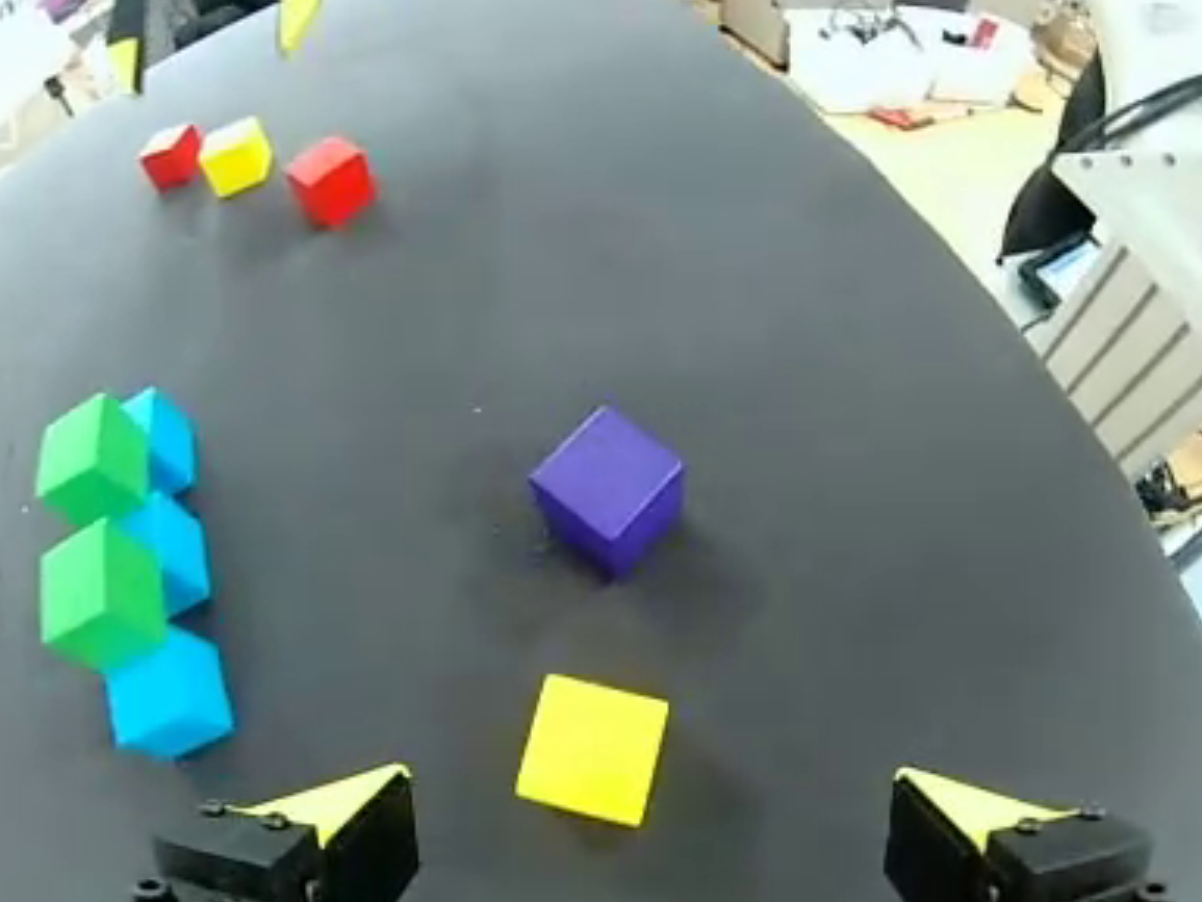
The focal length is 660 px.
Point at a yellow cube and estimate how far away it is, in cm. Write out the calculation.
Pixel: (594, 741)
Edges: (532, 735), (653, 765)
Size in pixels = √((653 − 532)² + (765 − 735)²) = 125 px
Actual size ≈ 3.0 cm
Distance = focal length × actual size ÷ size in pixels = 660 × 3.0 ÷ 125 = 15.8 cm
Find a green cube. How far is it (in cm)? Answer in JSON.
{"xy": [101, 578], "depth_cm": 13.0}
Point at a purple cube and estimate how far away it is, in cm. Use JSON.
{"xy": [607, 485], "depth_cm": 17.5}
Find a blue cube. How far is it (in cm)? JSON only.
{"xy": [170, 697], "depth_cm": 15.0}
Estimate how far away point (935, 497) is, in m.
0.21
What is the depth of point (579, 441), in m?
0.18
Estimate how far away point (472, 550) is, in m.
0.20
